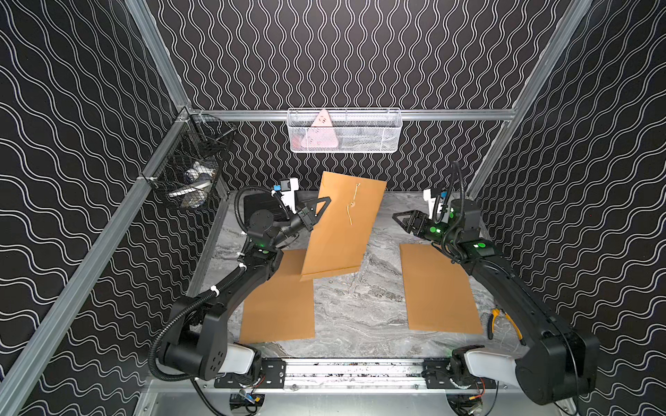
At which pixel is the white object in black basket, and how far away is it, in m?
(198, 178), 0.882 m
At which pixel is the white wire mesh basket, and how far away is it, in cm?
(382, 131), 87.2 cm
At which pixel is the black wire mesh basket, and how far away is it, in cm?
(185, 173), 85.6 cm
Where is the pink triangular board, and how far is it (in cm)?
(321, 134), 87.9 cm
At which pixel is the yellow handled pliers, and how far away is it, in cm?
(490, 332), 82.0 cm
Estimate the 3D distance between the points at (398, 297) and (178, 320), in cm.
69.2
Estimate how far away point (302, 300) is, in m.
0.90
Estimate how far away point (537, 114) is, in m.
0.87
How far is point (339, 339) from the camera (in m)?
0.83
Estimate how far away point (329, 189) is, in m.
0.70
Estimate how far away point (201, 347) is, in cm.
42.7
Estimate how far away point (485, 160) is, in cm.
111.4
